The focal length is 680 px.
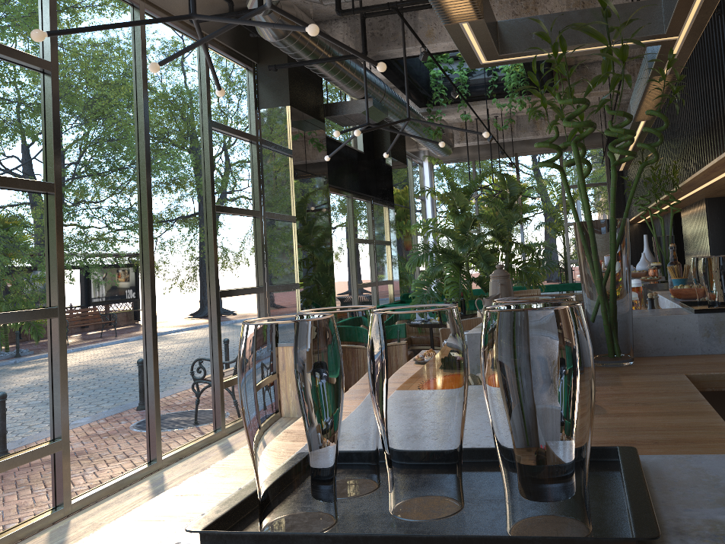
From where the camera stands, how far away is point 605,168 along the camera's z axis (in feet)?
45.8

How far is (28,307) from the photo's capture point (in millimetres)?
4518

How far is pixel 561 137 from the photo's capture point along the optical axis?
1421cm

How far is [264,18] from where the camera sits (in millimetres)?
5654

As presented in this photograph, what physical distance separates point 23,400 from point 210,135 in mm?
2987

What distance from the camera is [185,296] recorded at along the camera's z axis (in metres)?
6.14

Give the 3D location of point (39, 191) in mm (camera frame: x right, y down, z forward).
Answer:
(-2058, -526, 4549)

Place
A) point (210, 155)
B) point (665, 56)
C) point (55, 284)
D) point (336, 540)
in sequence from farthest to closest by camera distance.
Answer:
point (210, 155) > point (55, 284) > point (665, 56) > point (336, 540)

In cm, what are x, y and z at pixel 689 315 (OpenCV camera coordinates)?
(122, 17, 244)

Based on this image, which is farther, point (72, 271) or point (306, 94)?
point (306, 94)

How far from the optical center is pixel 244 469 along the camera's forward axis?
149 cm

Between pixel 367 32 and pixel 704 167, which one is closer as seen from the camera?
pixel 704 167

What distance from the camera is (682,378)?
2019 millimetres

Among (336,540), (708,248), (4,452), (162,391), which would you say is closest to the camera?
(336,540)

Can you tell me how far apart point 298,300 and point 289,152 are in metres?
1.60

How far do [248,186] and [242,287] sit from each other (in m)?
1.09

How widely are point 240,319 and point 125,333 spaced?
1.75m

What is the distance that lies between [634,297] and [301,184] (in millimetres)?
4589

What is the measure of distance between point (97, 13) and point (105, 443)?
3.16 m

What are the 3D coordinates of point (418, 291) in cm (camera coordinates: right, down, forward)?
(91, 30, 1092)

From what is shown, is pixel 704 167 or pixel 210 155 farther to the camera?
pixel 210 155

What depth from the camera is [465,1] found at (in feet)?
7.08

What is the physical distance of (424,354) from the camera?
664 millimetres
